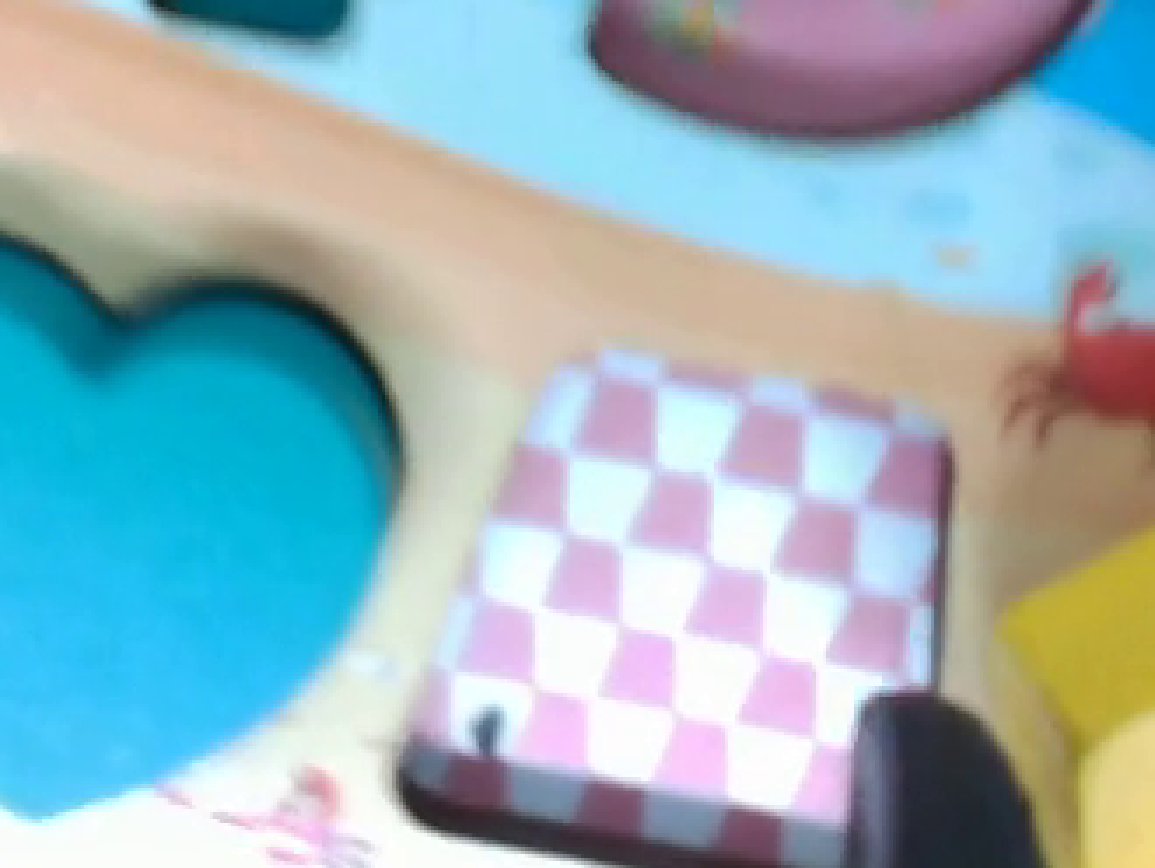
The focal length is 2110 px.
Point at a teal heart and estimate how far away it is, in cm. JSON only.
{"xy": [82, 533], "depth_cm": 11.4}
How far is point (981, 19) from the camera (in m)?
0.11
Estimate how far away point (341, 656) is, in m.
0.12
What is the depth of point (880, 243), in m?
0.12
